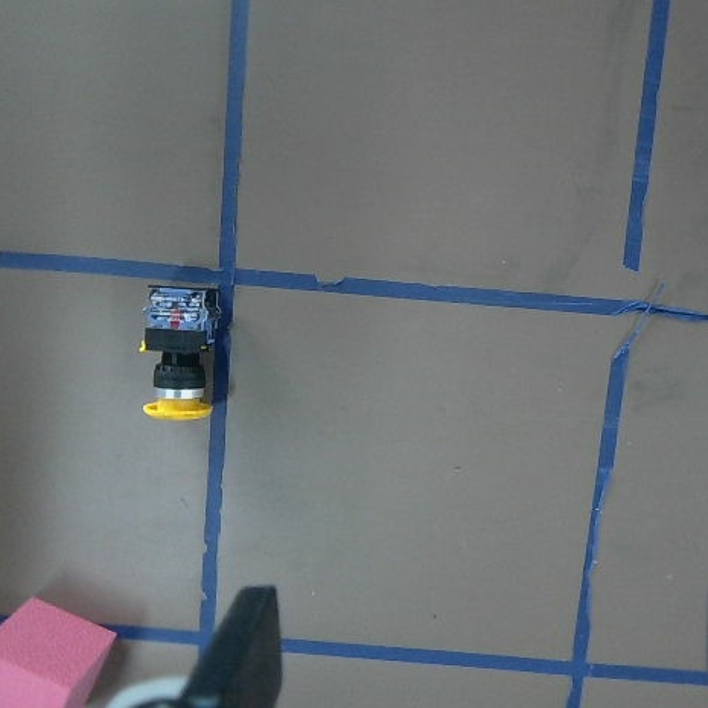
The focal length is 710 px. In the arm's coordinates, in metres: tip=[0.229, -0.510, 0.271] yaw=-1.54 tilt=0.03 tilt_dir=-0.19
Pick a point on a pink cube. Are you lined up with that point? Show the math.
Pink cube: at (43, 658)
Where the gripper would land: (457, 406)
Offset right in the image ~ -0.245 m
Offset up in the image ~ -0.136 m
Image right, in the arm's axes = (cos(yaw), sin(yaw)) = (cos(-1.54), sin(-1.54)) = (0.031, -1.000)
Image up, in the arm's axes = (-sin(yaw), cos(yaw)) = (1.000, 0.031)
Move = offset right * image right + offset up * image up = -0.245 * (0.031, -1.000) + (-0.136) * (1.000, 0.031) = (-0.144, 0.241) m
Target = tip + move = (0.229, -0.510) + (-0.144, 0.241) = (0.085, -0.269) m
Length of the move = sqrt((-0.144)**2 + 0.241**2) = 0.281 m
Lined up (within 0.02 m)? 0.281 >= 0.02, so no
